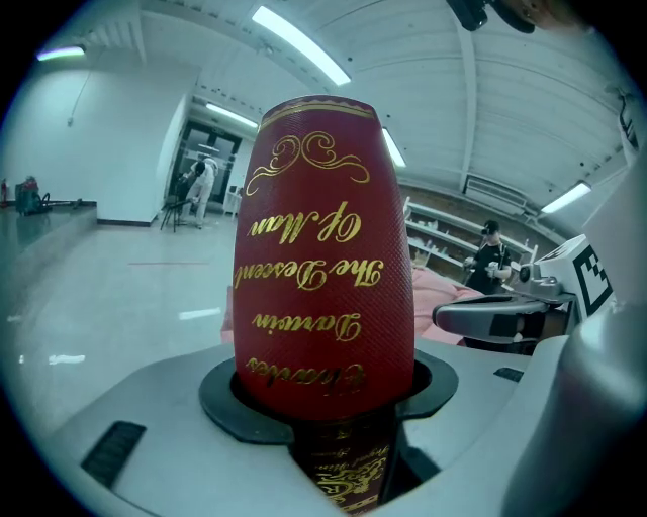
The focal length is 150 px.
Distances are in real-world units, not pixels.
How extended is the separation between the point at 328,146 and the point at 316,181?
0.02 metres

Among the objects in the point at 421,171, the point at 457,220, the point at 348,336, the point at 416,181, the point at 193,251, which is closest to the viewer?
the point at 348,336

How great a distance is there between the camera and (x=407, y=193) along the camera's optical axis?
368.4 cm

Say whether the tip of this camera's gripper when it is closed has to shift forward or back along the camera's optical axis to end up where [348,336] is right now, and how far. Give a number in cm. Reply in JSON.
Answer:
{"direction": "back", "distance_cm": 5.6}

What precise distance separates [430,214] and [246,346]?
406.2 centimetres

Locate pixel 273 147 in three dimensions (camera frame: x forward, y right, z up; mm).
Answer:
(66, -27, 56)

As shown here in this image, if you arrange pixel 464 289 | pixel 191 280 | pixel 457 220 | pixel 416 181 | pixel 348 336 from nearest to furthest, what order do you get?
pixel 348 336 → pixel 464 289 → pixel 191 280 → pixel 457 220 → pixel 416 181

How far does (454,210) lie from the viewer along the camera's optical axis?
2953 millimetres

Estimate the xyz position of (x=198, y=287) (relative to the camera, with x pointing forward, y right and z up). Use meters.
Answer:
(1.138, -1.158, -0.268)

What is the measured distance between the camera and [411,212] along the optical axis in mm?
3472

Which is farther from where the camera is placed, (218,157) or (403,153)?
(218,157)

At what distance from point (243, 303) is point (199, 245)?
2.50 metres

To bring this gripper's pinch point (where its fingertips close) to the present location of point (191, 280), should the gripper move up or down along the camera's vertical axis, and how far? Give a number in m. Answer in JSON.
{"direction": "down", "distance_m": 0.161}

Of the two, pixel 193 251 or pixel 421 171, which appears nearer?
pixel 193 251

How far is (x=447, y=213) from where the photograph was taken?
10.009ft

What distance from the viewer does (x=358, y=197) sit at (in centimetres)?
6.2

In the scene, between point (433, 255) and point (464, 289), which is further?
point (433, 255)

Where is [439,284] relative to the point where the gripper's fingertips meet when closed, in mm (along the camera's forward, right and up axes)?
(371, 402, -43)

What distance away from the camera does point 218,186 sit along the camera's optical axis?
3.62 meters

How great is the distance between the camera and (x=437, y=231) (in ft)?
9.68

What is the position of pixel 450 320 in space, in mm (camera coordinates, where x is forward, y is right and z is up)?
(107, 108, -55)

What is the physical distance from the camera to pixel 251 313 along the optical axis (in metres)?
0.06

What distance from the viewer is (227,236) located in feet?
8.23

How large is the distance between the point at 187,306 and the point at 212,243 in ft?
4.72

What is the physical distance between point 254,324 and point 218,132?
5407mm

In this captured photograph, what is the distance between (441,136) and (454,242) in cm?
215.8

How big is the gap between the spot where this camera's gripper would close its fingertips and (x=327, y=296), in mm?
67
